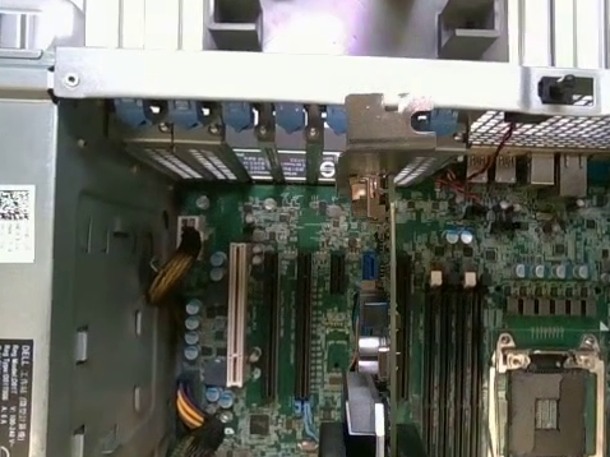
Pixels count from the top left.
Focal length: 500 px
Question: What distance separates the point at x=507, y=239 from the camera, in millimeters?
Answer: Approx. 317 mm.

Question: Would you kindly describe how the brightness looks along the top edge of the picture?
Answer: Bright, with some glare.

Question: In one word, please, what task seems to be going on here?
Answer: Assembly

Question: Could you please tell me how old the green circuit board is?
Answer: I'm sorry, but its age can't be told from this photo.

